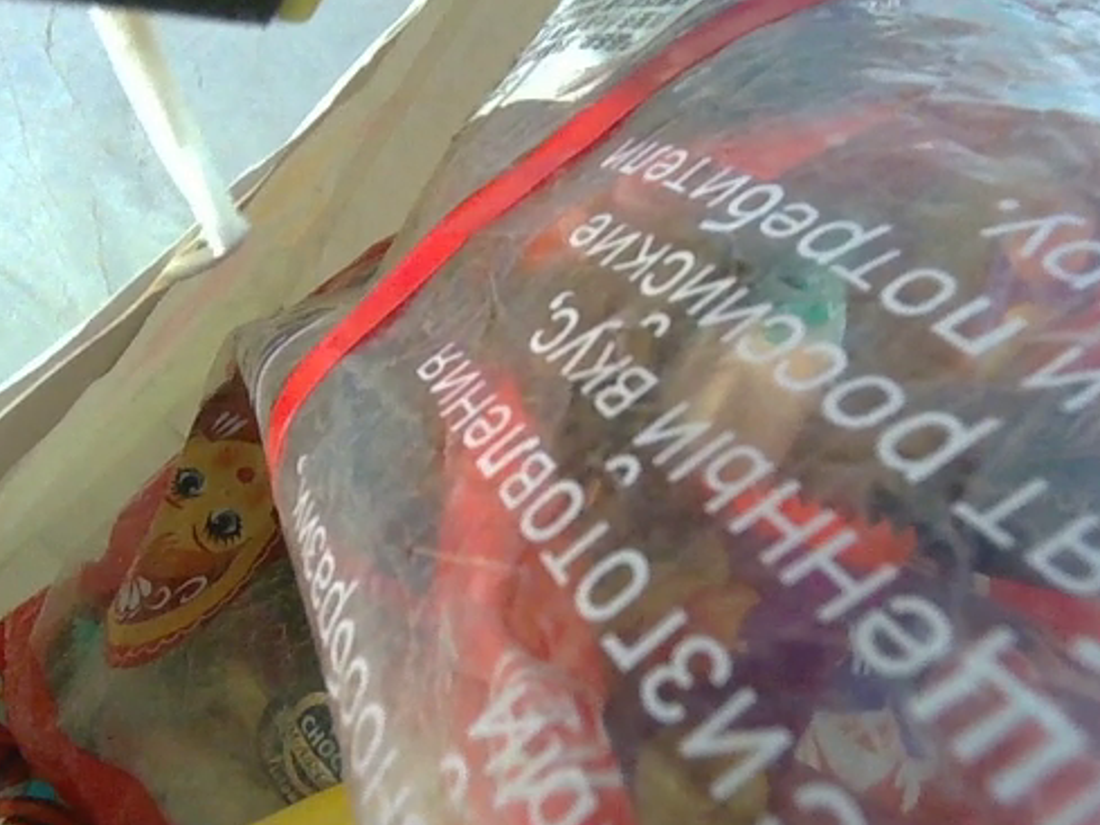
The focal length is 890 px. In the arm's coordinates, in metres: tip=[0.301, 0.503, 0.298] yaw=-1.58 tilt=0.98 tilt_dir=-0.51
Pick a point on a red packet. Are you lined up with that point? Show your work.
Red packet: pixel (824, 468)
Spot straight below the gripper: (579, 781)
Gap right in the picture ≈ -0.010 m, after correcting for the viewing angle (in raw pixels, the point is right of the landing spot)
Gap up in the picture ≈ 0.021 m
Picture right, in the arm's axes = (cos(yaw), sin(yaw)) = (cos(-1.58), sin(-1.58)) = (-0.009, -1.000)
Picture up, in the arm's axes = (-sin(yaw), cos(yaw)) = (1.000, -0.009)
Move = gap right * picture right + gap up * picture up = -0.010 * (-0.009, -1.000) + 0.021 * (1.000, -0.009) = (0.021, 0.010) m
New position = tip + move = (0.301, 0.503) + (0.021, 0.010) = (0.322, 0.513) m
Length of the move = sqrt(0.021^2 + 0.010^2) = 0.023 m
Lined up (within 0.02 m)? 0.023 >= 0.02, so no
